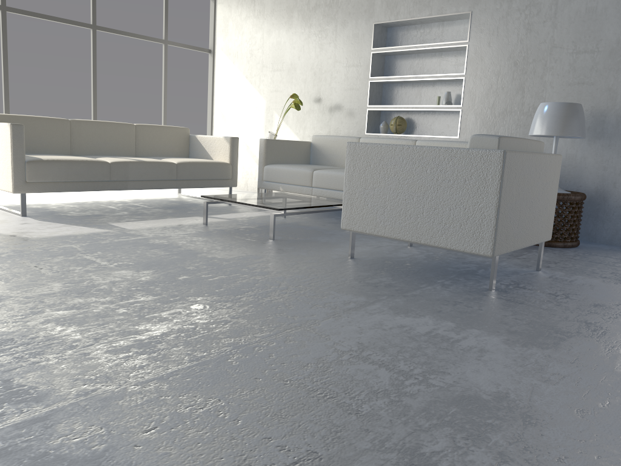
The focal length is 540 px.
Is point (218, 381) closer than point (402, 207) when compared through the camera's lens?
Yes

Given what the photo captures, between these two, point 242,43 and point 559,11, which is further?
point 242,43

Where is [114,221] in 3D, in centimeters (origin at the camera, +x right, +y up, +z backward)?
(-127, 7, -349)

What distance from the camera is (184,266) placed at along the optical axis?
95.1 inches

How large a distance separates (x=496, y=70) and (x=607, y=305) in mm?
2515

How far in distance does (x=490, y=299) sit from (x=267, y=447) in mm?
1400

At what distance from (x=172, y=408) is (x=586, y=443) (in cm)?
87

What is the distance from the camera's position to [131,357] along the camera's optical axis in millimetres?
1400

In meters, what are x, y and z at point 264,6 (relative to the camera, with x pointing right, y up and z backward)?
(-0.49, 2.40, -5.70)

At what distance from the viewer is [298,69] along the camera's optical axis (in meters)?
5.46

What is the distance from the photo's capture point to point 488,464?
3.32ft

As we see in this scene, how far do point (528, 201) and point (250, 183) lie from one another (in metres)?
4.04

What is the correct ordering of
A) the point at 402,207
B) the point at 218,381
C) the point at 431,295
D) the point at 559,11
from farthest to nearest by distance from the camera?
the point at 559,11 > the point at 402,207 > the point at 431,295 > the point at 218,381

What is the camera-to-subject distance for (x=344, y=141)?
15.9 ft

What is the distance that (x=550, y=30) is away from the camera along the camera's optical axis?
387cm

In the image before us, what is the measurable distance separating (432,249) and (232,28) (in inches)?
160

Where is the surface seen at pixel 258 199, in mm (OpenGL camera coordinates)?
(-340, 217, -3528)

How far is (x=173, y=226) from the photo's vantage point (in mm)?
3463

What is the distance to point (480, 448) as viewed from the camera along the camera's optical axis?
1.07 meters

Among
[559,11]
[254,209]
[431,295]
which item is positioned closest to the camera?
[431,295]

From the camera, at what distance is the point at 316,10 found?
5249 millimetres

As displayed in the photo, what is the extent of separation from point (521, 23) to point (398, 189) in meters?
2.34

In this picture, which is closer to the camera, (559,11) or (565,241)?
(565,241)
